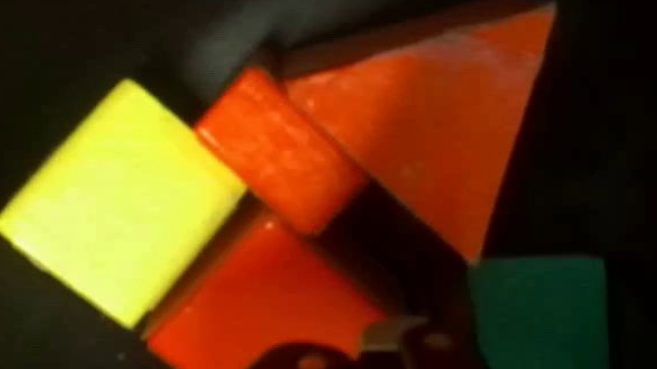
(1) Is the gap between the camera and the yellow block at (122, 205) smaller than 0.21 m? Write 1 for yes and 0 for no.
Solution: 1
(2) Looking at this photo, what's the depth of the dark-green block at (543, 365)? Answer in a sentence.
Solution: It's roughly 0.152 m from the lens.
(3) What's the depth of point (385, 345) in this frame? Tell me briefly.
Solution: About 0.126 m.
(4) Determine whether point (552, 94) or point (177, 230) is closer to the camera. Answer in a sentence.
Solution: That's point (177, 230).
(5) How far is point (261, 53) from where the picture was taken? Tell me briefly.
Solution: About 0.173 m from the camera.
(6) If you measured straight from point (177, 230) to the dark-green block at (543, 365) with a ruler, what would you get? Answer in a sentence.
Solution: I get 0.071 m.
